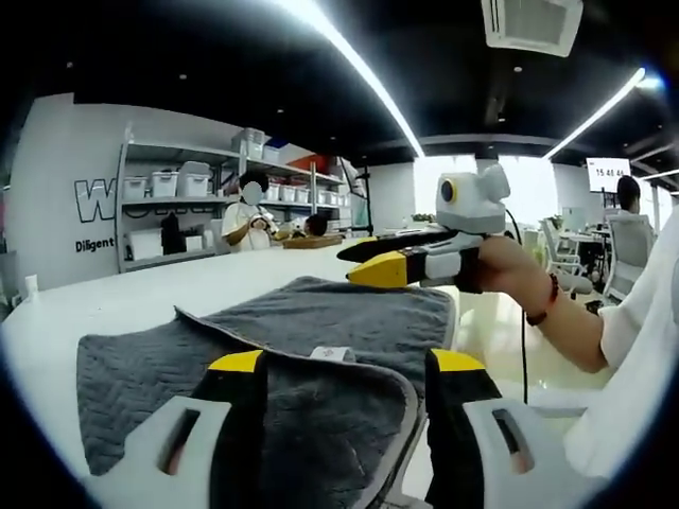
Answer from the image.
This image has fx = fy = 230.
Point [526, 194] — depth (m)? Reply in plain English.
4.22 meters, roughly.
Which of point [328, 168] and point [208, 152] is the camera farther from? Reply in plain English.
Point [328, 168] is farther.
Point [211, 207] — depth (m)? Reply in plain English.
Approximately 2.59 meters.
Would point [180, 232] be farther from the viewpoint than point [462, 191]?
yep
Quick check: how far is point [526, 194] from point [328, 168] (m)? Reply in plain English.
Looks like 5.13 meters.
